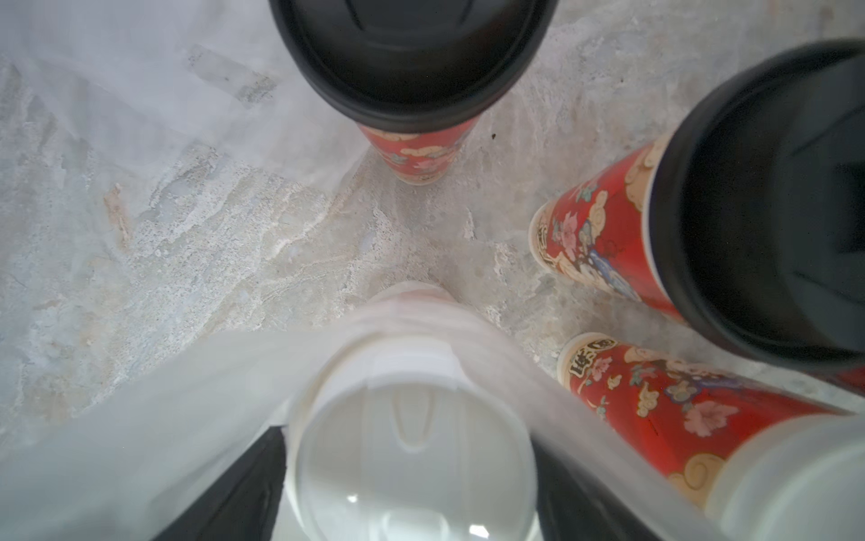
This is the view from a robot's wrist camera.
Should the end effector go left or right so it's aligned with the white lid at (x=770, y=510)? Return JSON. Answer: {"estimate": "right"}
